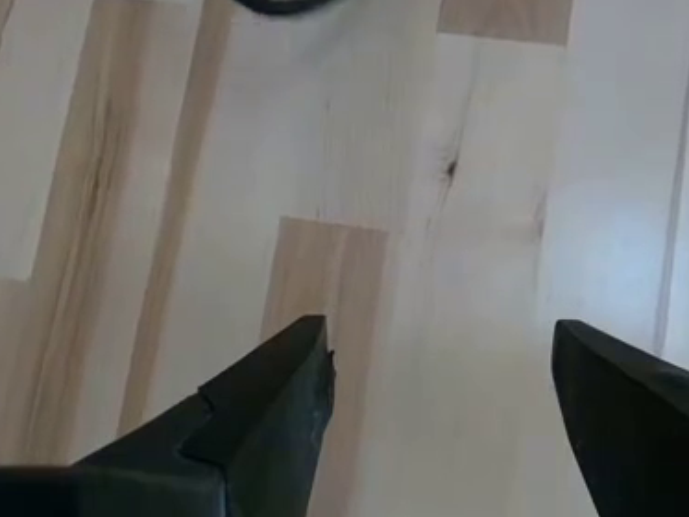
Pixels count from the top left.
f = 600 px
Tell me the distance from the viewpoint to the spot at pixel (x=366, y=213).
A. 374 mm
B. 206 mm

B

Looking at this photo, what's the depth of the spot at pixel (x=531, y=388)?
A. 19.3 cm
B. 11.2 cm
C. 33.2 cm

A

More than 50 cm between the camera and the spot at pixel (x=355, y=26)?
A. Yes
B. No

B

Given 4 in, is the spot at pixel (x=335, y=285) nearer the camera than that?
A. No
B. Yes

A

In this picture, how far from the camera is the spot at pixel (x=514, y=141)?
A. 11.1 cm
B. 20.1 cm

B

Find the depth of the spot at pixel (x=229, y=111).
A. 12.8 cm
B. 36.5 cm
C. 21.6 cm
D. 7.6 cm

C

